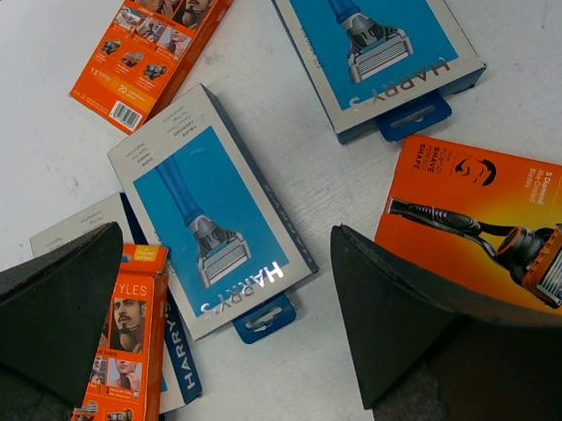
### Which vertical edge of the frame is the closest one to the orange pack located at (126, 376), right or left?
left

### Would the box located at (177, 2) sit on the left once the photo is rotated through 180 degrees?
no

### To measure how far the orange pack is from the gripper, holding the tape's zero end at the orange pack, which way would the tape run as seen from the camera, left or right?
right

